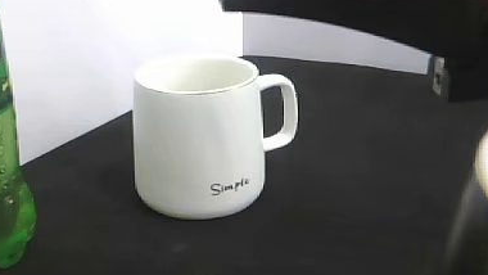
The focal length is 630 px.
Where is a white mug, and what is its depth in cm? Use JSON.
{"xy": [200, 134], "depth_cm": 37.6}
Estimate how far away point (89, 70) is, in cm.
52.5
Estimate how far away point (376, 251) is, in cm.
36.2
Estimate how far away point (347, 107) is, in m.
0.564
